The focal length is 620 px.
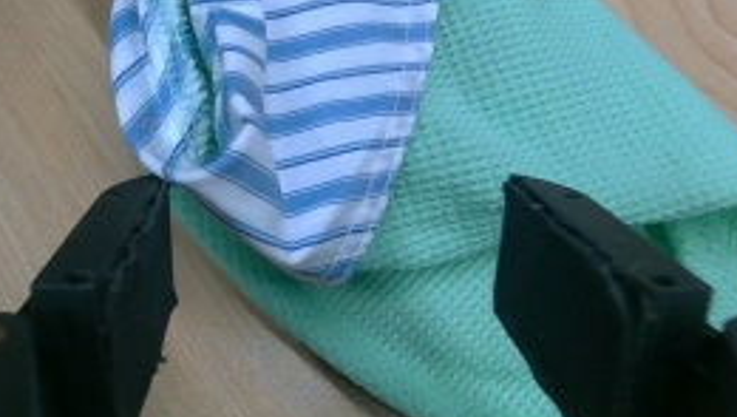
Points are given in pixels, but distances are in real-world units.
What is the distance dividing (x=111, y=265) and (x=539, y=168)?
0.309ft

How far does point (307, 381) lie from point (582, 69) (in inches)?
3.70

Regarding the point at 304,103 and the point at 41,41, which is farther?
the point at 41,41

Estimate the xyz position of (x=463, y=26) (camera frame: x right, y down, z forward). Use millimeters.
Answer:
(21, -41, 141)

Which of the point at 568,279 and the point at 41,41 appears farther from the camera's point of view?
the point at 41,41

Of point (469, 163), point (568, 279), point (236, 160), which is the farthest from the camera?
point (469, 163)

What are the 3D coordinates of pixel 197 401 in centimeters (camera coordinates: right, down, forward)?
(-3.8, 4.2, 13.3)

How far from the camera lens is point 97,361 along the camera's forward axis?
0.214ft

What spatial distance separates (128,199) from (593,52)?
0.369 feet

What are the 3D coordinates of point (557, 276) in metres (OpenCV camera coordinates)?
(0.025, 0.009, 0.088)

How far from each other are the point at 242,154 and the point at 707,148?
104 mm

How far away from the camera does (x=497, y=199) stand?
0.134 m

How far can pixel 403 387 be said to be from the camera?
136 mm

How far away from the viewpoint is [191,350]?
0.445ft

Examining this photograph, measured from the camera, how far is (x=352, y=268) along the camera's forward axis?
0.126m

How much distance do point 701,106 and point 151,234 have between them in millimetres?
131

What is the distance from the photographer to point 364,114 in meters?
0.125

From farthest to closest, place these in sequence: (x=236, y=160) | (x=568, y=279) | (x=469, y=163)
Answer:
(x=469, y=163) → (x=236, y=160) → (x=568, y=279)

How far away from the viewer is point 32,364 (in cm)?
5.8

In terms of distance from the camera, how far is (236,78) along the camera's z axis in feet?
0.374

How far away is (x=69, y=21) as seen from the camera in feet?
0.496

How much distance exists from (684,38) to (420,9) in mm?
92

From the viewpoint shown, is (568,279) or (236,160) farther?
(236,160)
